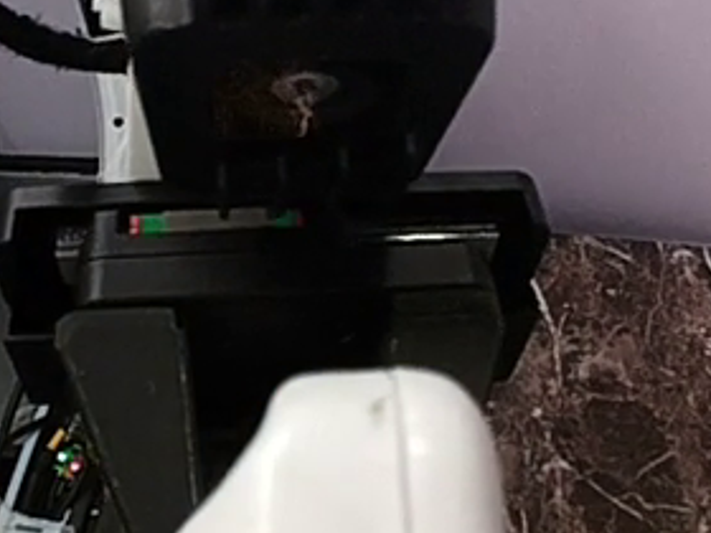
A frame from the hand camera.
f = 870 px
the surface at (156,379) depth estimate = 13.0 centimeters
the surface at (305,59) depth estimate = 8.3 centimeters
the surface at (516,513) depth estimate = 50.1 centimeters
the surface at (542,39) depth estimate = 63.1 centimeters
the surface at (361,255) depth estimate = 14.4 centimeters
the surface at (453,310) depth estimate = 14.1 centimeters
